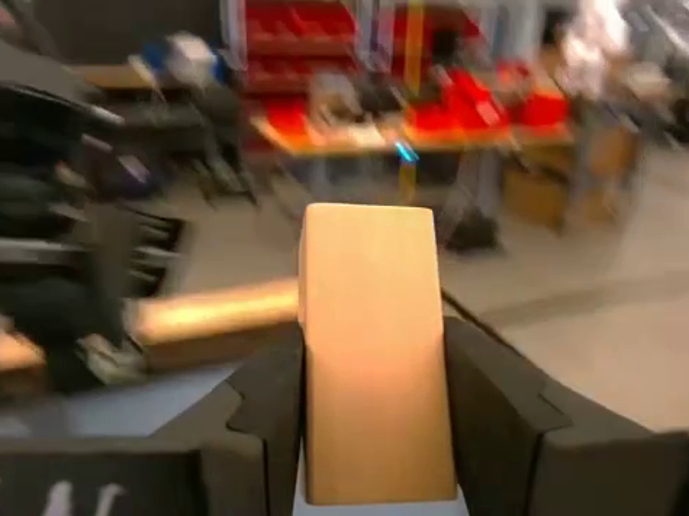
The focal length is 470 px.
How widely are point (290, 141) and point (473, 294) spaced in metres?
1.24

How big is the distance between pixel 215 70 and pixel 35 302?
12.373ft

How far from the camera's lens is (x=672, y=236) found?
3.37 metres

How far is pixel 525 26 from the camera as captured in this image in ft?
14.05

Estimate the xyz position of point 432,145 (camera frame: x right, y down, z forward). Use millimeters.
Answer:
(459, -591, 2504)

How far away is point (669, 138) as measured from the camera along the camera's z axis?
536.0cm

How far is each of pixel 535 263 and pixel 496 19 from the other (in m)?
2.57

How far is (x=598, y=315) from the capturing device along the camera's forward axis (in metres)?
2.40

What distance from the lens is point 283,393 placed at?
0.240ft

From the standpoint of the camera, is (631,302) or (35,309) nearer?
(35,309)

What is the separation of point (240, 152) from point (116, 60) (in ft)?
3.87

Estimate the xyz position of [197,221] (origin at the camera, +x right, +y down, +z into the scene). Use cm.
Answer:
(-105.9, -26.5, 331.9)

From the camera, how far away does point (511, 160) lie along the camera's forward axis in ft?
11.80

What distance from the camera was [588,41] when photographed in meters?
2.91

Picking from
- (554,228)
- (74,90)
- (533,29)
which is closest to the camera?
(74,90)

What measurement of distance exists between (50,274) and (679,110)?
6402mm

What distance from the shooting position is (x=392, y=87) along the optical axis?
2700mm

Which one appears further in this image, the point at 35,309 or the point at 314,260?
the point at 35,309

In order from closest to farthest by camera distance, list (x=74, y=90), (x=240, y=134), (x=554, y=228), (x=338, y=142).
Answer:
1. (x=74, y=90)
2. (x=338, y=142)
3. (x=554, y=228)
4. (x=240, y=134)

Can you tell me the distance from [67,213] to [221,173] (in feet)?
12.62

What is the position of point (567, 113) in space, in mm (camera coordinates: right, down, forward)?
(1389, -902, 3006)

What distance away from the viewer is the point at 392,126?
2.60 metres
